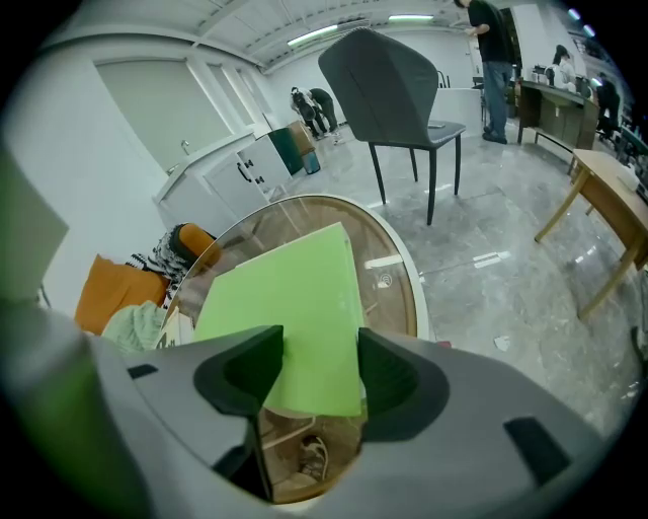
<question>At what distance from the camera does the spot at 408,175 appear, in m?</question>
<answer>1.014 m.</answer>
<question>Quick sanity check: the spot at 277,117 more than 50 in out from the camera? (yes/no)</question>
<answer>Yes.</answer>
